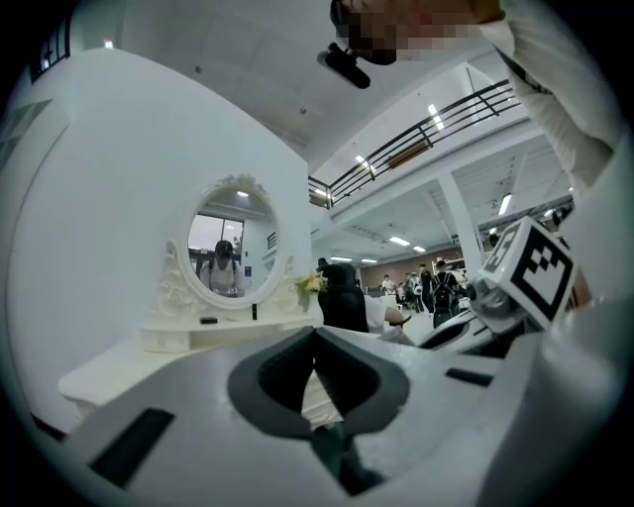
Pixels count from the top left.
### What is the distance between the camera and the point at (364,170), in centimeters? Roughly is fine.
332

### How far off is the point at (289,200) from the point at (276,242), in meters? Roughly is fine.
0.33

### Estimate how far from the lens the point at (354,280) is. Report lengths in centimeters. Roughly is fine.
91

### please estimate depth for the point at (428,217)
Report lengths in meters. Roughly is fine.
3.58

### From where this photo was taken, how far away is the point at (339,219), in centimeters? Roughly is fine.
366

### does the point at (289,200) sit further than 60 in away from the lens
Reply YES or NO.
NO.

